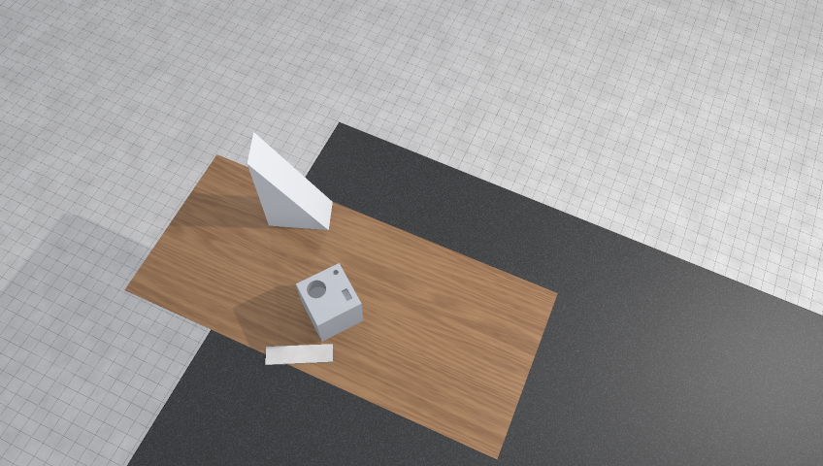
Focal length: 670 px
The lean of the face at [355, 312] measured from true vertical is 1°.
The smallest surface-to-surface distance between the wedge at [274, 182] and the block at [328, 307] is 3.8 inches.
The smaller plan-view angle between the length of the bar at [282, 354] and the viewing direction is 83°.
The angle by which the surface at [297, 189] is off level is 63°.
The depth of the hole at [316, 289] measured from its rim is 1.0 inches.
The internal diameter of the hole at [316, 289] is 1.1 inches.
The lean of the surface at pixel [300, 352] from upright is 90°.
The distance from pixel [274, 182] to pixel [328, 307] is 8.0 inches.
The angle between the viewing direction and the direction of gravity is 26°.
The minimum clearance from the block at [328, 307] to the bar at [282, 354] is 0.2 inches.
